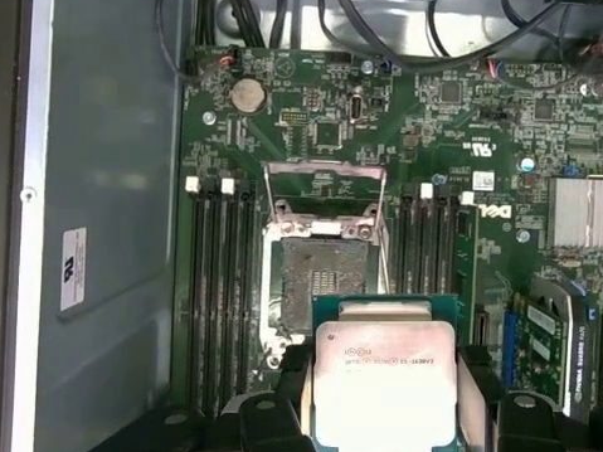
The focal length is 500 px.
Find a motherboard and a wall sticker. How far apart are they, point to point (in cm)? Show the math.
Motherboard: at (463, 135), depth ≈ 30.6 cm
Wall sticker: at (73, 270), depth ≈ 19.3 cm
Offset in the image plane ≈ 18.6 cm
Depth offset = 30.6 - 19.3 = 11.3 cm
Distance = sqrt(offset in the image plane^2 + depth offset^2) = sqrt(18.6^2 + 11.3^2) = 21.8 cm
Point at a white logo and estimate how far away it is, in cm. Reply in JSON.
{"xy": [500, 212], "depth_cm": 30.6}
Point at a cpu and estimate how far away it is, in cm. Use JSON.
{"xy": [385, 385], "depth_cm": 15.2}
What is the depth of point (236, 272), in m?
0.301
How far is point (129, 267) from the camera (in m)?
0.243
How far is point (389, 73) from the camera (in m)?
0.300
